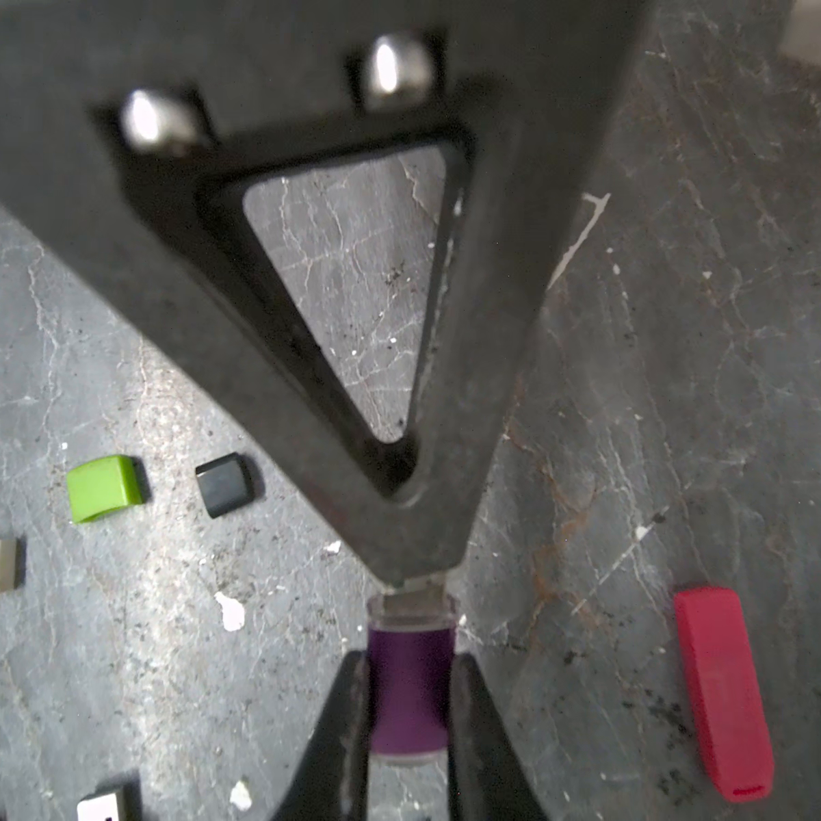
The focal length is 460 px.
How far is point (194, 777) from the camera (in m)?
0.146
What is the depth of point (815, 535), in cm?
16.1
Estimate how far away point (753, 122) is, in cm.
18.1
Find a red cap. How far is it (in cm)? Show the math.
Pixel: (718, 668)
Edges: (691, 701), (758, 687)
Span in the image = sqrt((758 - 691)**2 + (701 - 687)**2) = 68 px
True span ~ 2.1 cm
Depth = focal length * true span / span in the image = 460 * 2.1 / 68 = 14.2 cm
